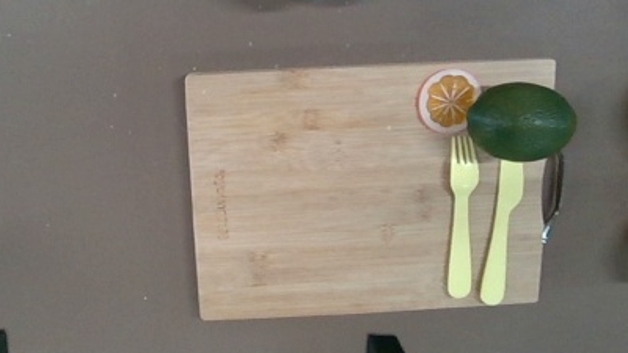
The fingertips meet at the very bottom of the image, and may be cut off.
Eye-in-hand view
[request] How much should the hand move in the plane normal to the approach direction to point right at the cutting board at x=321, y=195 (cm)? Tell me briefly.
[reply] It's 9.5 cm right and 4.8 cm down.
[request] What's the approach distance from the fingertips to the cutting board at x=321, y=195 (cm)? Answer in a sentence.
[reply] Moving straight along its axis, the tool tip reaches the level of the cutting board at x=321, y=195 after 39.1 cm.
